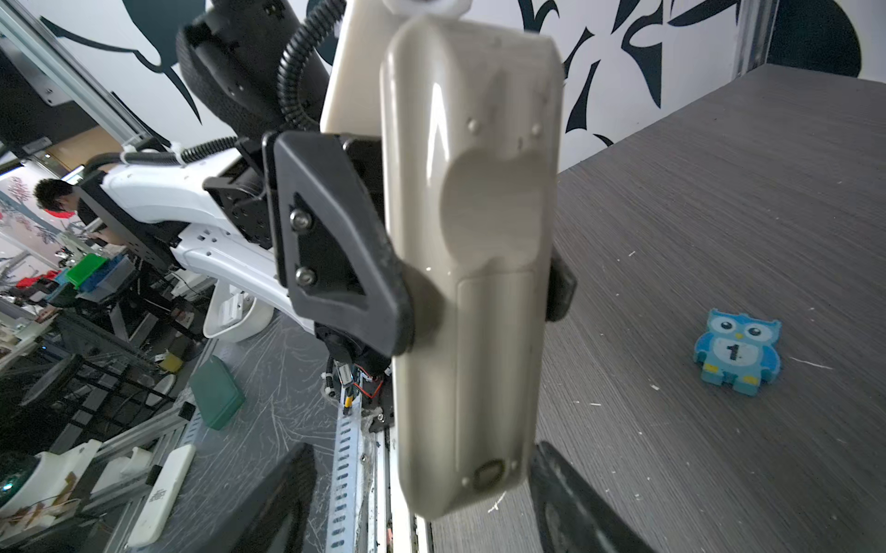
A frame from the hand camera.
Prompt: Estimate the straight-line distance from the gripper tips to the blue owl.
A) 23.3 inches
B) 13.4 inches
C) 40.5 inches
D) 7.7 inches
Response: B) 13.4 inches

